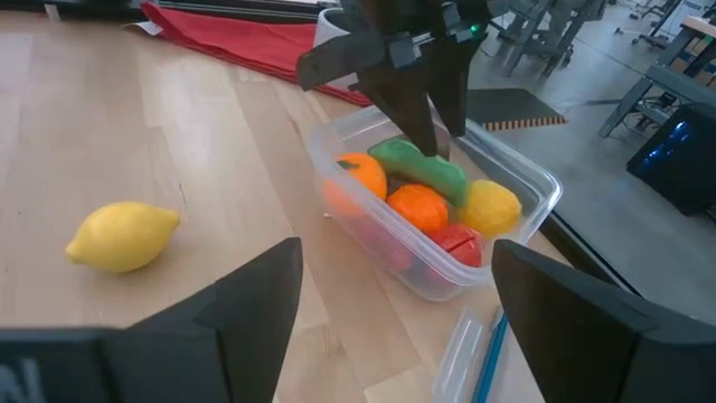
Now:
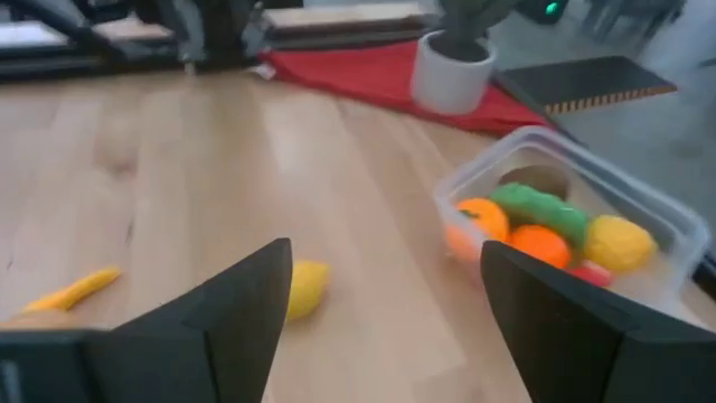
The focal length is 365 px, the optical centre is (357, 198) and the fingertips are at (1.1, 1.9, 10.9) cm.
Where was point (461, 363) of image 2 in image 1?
[324, 321]
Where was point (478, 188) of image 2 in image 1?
[357, 145]
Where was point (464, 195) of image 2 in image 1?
[341, 149]
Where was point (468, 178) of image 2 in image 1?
[346, 134]
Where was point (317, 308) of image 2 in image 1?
[160, 260]
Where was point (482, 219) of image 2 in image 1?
[359, 173]
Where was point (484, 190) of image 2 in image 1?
[363, 148]
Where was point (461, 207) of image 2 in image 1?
[336, 159]
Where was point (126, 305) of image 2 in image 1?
out of view
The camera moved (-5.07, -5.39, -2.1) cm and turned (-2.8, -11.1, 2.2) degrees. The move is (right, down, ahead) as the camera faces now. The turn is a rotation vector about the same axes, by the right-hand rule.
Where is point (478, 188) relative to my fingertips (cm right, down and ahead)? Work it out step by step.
Match in image 1: (357, 145)
Lens distortion: small
With the camera's turn undone = (357, 145) rotated by (2.8, 11.1, -2.2) degrees = (426, 124)
Parallax in y = 124 - 188 = -64 px
Pixels from centre = 124 - 198 = -74 px
Depth = (focal length * move down - pixels from centre * move ahead) / parallax = (365 * (-5.39) - (-74) * (-2.1)) / (-64) = (-1967.35 - 155.4) / (-64) = -2122.75 / (-64) = 33.2 cm
Right of the camera = (x - centre x) * depth / focal length = (478 - 357) * 33.2 / 365 = 11.0 cm
Down from the camera = (y - centre y) * depth / focal length = (188 - 198) * 33.2 / 365 = -0.9 cm
Offset = (right, down, depth) - fingertips = (11.0, -0.9, 33.2) - (1.1, 1.9, 10.9) = (9.9, -2.8, 22.3) cm
Is that point where the fingertips would close? no
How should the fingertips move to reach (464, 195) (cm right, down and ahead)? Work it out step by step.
Match in image 1: (341, 149)
Lens distortion: small
With the camera's turn undone = (341, 149) rotated by (2.8, 11.1, -2.2) degrees = (410, 129)
Parallax in y = 129 - 195 = -66 px
Pixels from centre = 129 - 198 = -69 px
Depth = (focal length * move down - pixels from centre * move ahead) / parallax = (365 * (-5.39) - (-69) * (-2.1)) / (-66) = (-1967.35 - 144.9) / (-66) = -2112.25 / (-66) = 32.0 cm
Right of the camera = (x - centre x) * depth / focal length = (464 - 357) * 32.0 / 365 = 9.4 cm
Down from the camera = (y - centre y) * depth / focal length = (195 - 198) * 32.0 / 365 = -0.3 cm
Offset = (right, down, depth) - fingertips = (9.4, -0.3, 32.0) - (1.1, 1.9, 10.9) = (8.3, -2.2, 21.1) cm
Is that point where the fingertips would close? no
